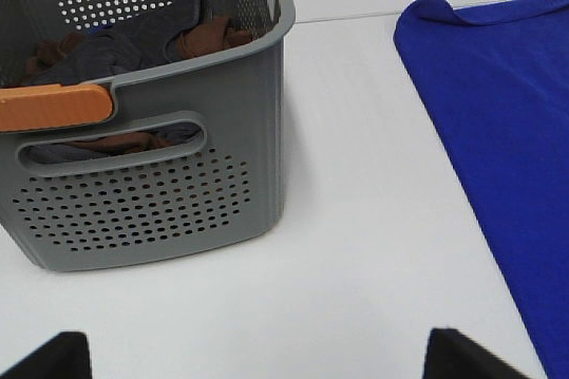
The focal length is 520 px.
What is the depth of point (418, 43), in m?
0.640
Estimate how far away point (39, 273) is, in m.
0.456
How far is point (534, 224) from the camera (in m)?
0.451
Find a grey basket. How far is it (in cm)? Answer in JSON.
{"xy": [143, 202], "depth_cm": 38.6}
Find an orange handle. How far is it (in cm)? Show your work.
Pixel: (16, 106)
Opposite edges: (15, 88), (18, 131)
Size in pixels = sqrt((18 - 15)^2 + (131 - 88)^2) = 43 px
Actual size ≈ 2.5 cm
Distance from the camera = focal length * actual size / size in pixels = 520 * 2.5 / 43 = 30.2 cm
